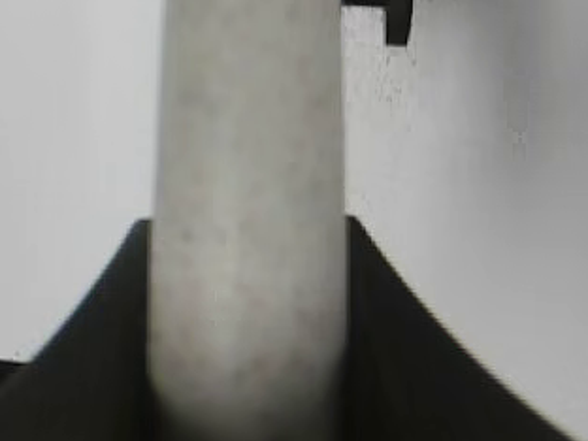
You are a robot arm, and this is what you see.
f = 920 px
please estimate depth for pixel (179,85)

Estimated at 86 mm.

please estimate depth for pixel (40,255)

Estimated at 352 mm.

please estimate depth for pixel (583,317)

Estimated at 343 mm.

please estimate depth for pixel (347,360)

Estimated at 92 mm.

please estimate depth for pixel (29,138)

Estimated at 333 mm.

